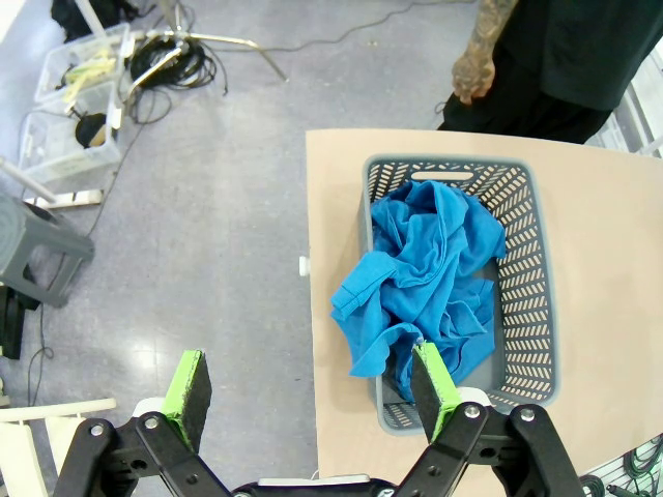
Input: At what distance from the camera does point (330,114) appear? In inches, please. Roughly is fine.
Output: 60
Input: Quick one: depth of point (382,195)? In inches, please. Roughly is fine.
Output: 20
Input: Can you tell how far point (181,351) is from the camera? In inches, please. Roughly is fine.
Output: 50
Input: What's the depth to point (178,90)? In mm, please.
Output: 1542
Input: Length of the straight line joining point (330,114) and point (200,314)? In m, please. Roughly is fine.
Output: 0.97
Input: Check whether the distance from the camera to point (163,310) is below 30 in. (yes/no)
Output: no
